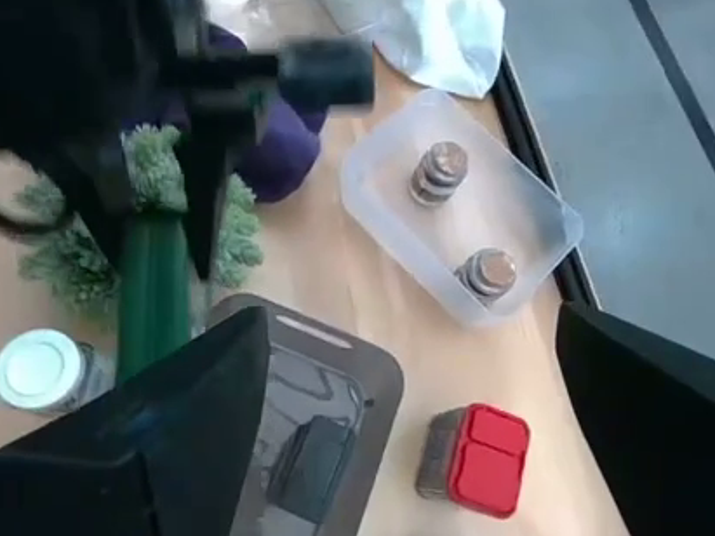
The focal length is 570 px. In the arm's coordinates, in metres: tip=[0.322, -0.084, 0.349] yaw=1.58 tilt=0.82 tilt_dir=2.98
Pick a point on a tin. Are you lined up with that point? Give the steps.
Tin: pixel (153, 291)
Where the gripper would land if it went straight down: (299, 455)
Offset right in the image ≈ -0.073 m
Offset up in the image ≈ 0.049 m
Image right, in the arm's axes = (cos(yaw), sin(yaw)) = (cos(1.58), sin(1.58)) = (-0.009, 1.000)
Image up, in the arm's axes = (-sin(yaw), cos(yaw)) = (-1.000, -0.009)
Move = offset right · image right + offset up · image up = -0.073 · (-0.009, 1.000) + 0.049 · (-1.000, -0.009) = (-0.048, -0.073) m
Goal = tip + move = (0.322, -0.084) + (-0.048, -0.073) = (0.274, -0.157) m
Distance to move = √((-0.048)² + (-0.073)²) = 0.087 m
Lined up (within 0.02 m)? 0.087 ≥ 0.02, so no
